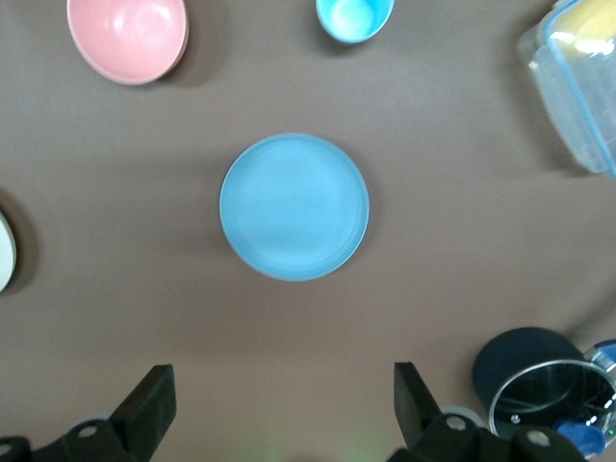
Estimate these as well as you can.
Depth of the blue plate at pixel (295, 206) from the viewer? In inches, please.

Roughly 20.3 inches.

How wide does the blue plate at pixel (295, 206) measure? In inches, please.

Roughly 7.9 inches.

